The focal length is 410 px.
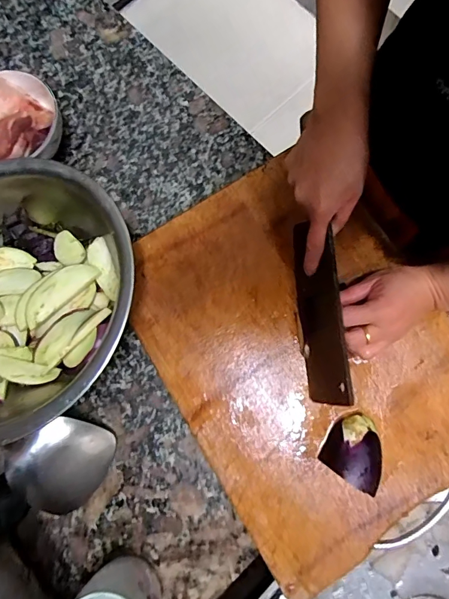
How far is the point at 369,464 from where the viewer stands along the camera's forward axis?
40.5cm

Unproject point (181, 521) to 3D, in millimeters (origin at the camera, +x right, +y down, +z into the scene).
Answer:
(-44, 225, 445)

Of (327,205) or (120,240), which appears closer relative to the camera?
(327,205)

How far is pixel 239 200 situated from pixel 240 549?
36.6 cm

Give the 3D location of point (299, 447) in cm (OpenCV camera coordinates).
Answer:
(7.6, 14.7, 42.8)

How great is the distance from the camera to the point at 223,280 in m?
0.45

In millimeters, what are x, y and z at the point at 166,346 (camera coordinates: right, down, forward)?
(-62, 49, 445)

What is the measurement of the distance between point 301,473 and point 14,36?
655 mm

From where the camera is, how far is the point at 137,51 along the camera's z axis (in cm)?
51.4

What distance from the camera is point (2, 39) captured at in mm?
523

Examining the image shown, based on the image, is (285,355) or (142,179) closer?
(285,355)

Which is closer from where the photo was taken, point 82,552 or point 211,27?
point 82,552

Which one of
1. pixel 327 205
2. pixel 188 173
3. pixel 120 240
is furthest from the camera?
pixel 188 173

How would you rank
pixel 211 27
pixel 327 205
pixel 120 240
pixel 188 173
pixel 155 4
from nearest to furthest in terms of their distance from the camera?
pixel 327 205 → pixel 120 240 → pixel 188 173 → pixel 155 4 → pixel 211 27

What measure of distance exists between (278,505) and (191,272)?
0.25 m

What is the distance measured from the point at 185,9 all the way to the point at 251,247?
1.54 m

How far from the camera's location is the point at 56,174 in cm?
41.6

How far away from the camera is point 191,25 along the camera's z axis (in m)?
1.58

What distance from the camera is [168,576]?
0.44 meters

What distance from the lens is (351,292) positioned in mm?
415

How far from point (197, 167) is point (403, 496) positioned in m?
0.42

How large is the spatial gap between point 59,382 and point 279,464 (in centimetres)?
23.9

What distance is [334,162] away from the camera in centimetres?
33.3
